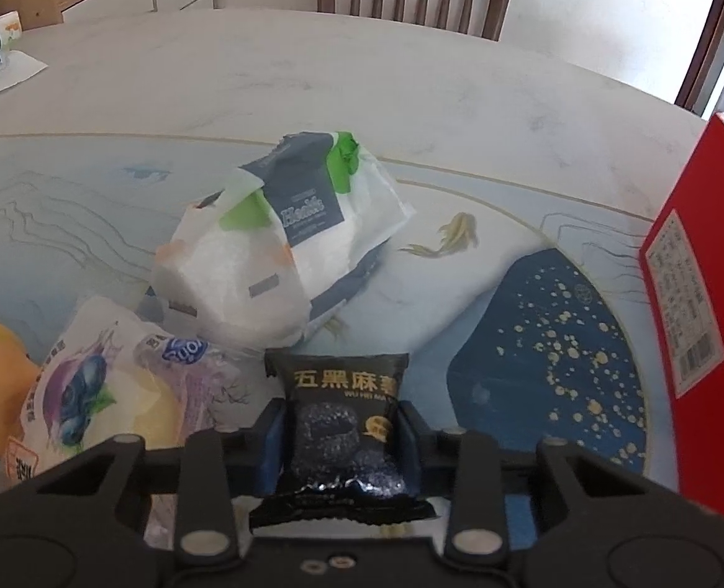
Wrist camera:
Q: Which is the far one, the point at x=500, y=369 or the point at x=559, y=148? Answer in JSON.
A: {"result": "point at x=559, y=148"}
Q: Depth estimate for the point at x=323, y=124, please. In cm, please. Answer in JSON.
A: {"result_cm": 31.2}
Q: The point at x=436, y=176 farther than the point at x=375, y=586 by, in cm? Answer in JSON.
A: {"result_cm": 23.4}
